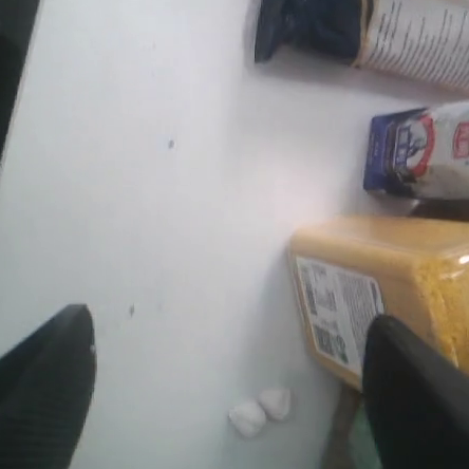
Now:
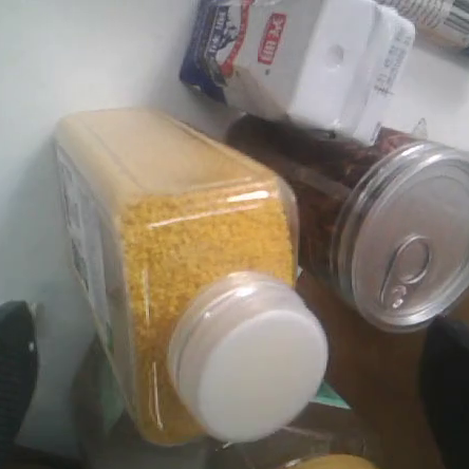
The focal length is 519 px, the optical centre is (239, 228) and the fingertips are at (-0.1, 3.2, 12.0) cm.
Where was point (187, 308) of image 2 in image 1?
out of view
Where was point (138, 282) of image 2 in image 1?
[443, 320]
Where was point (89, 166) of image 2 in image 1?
[357, 255]
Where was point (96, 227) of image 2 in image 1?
[374, 297]
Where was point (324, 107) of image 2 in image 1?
out of view
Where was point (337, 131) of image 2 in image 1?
out of view
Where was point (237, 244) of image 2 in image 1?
out of view
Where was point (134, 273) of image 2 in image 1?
[438, 314]
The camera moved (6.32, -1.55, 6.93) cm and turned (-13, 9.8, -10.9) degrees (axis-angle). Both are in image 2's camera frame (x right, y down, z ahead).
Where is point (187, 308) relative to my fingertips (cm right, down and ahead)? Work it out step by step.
In image 1: out of view, so can't triangulate
Estimated depth ≈ 13.9 cm
Right of the camera = (x - centre x) × depth / focal length = (187 - 239) × 13.9 / 519 = -1.4 cm
Down from the camera = (y - centre y) × depth / focal length = (308 - 228) × 13.9 / 519 = 2.1 cm
From the fingertips = (right, down, depth) - fingertips = (-1.4, 2.1, 13.9) - (-0.1, 3.2, 12.0) = (-1.3, -1.1, 1.9) cm
Would closing now pinch that exact spot? no
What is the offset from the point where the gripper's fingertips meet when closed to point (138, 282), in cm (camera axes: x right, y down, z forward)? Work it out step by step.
In image 1: (443, 320)
Lens distortion: small
With the camera's turn undone = (443, 320) rotated by (13, -9.8, 10.9) degrees = (335, 226)
Shift in x = 335 - 138 = 197 px
Pixels from centre = 335 - 239 = 96 px
Depth = (focal length × move right - pixels from centre × move ahead) / shift = (519 × 6.32 - 96 × 6.93) / 197 = (3280.08 - 665.28) / 197 = 2614.8 / 197 = 13.3 cm
Right of the camera = (x - centre x) × depth / focal length = (138 - 239) × 13.3 / 519 = -2.6 cm
Down from the camera = (y - centre y) × depth / focal length = (282 - 228) × 13.3 / 519 = 1.4 cm
From the fingertips = (right, down, depth) - fingertips = (-2.6, 1.4, 13.3) - (-0.1, 3.2, 12.0) = (-2.5, -1.8, 1.3) cm
Would closing now pinch that exact spot? no
